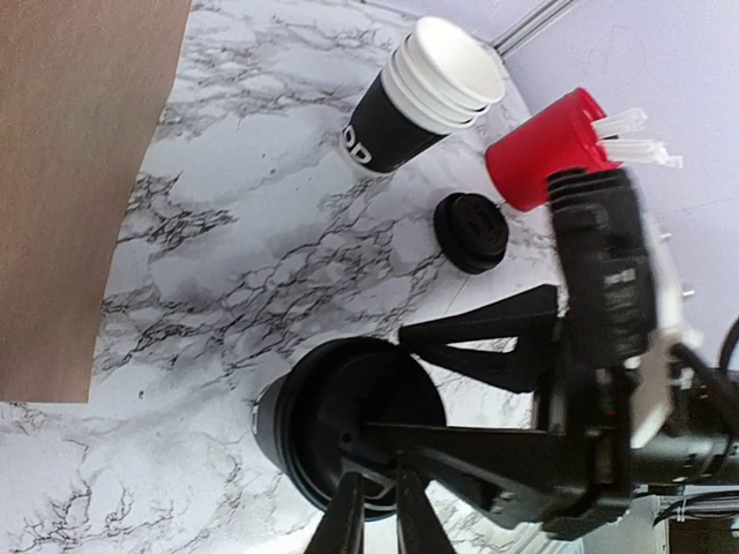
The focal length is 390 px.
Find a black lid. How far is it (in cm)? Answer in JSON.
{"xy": [470, 225], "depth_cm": 38.3}
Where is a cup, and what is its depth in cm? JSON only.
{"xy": [558, 141], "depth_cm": 39.1}
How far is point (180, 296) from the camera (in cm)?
24.2
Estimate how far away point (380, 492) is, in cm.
15.0
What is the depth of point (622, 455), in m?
0.105
